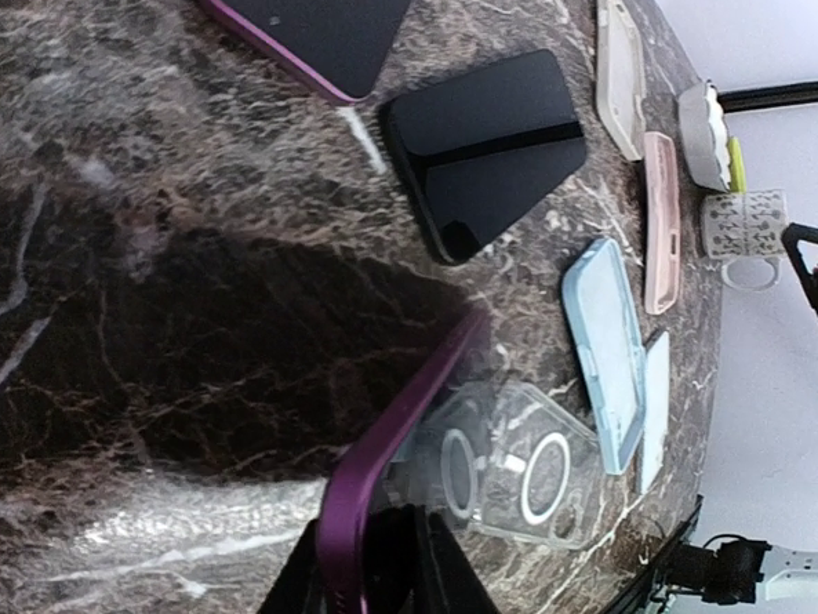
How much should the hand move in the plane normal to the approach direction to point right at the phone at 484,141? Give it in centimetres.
You'd move 4.8 cm to the right and 6.5 cm up.
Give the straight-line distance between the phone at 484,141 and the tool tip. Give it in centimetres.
Close to 16.2 cm.
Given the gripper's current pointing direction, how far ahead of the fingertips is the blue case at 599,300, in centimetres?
18.0 cm along the approach axis.
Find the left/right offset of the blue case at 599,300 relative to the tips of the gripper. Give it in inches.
Maybe 5.6 in to the right.
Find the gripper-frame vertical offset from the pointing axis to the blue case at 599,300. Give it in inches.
Move 1.2 in down.
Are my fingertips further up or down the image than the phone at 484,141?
The fingertips are further down in the image.
